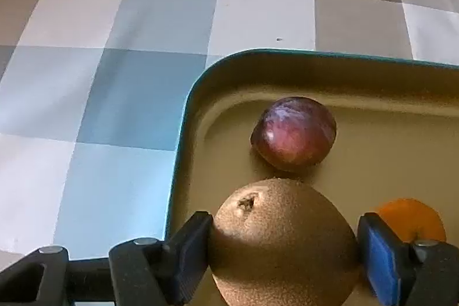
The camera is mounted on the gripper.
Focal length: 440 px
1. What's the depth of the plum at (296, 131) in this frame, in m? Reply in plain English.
The distance from the camera to the plum at (296, 131) is 0.198 m.
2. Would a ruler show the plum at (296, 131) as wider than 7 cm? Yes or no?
No
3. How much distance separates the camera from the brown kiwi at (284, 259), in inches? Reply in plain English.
The depth of the brown kiwi at (284, 259) is 5.0 in.
